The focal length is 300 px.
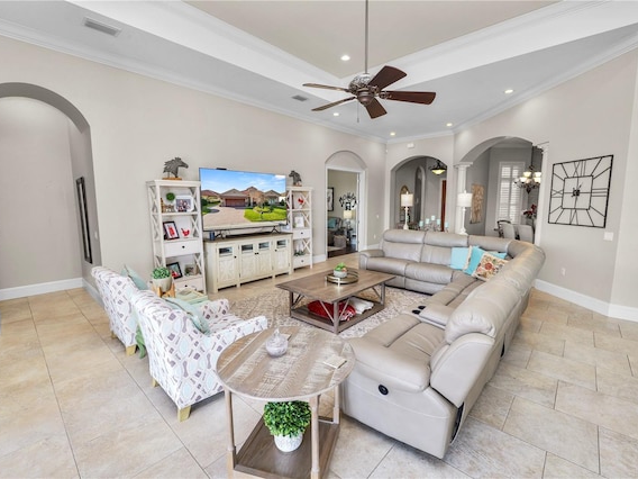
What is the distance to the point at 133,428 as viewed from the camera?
2063 mm

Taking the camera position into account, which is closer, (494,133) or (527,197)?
(494,133)

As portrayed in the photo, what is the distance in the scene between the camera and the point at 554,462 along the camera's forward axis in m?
1.74

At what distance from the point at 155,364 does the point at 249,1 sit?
3759mm

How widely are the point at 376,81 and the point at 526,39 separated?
7.34 ft

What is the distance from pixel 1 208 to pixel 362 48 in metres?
5.87

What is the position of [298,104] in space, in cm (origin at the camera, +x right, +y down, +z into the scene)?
(-39, -256, 564)

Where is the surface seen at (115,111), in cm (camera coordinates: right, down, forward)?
(-273, -171, 404)

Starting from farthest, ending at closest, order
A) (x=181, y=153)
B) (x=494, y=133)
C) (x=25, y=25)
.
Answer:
(x=494, y=133) → (x=181, y=153) → (x=25, y=25)

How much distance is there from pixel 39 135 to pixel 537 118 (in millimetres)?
8154

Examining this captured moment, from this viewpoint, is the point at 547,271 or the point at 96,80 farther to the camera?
the point at 547,271

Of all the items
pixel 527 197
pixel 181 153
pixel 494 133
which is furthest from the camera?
pixel 527 197

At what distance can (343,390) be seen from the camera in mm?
2026

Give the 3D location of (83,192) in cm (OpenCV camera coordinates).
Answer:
(-360, -71, 463)

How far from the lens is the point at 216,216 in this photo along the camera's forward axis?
516 cm

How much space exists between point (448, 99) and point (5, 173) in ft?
23.9

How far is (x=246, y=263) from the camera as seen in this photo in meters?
5.38

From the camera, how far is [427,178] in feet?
34.3

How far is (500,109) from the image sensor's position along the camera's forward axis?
19.0 feet

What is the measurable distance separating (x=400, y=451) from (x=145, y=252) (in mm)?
4212

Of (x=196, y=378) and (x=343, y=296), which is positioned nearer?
(x=196, y=378)

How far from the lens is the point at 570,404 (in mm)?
2241

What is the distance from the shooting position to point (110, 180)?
13.4ft
